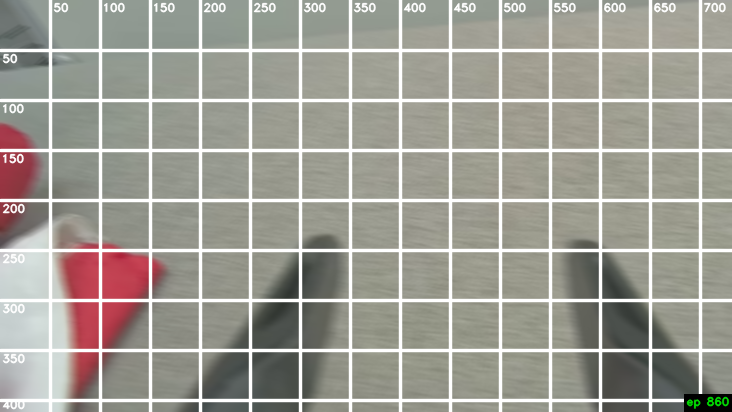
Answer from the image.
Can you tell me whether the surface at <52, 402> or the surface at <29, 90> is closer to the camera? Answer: The surface at <52, 402>
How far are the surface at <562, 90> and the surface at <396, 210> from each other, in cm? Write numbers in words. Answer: Eleven centimetres
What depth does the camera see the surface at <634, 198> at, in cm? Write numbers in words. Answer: Twenty-two centimetres
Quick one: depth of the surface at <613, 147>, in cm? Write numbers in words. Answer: Twenty-four centimetres
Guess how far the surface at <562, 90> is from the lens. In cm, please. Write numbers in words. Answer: Twenty-eight centimetres
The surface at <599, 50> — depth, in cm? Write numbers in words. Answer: Thirty-one centimetres
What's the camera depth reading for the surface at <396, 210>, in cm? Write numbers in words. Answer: Twenty-five centimetres
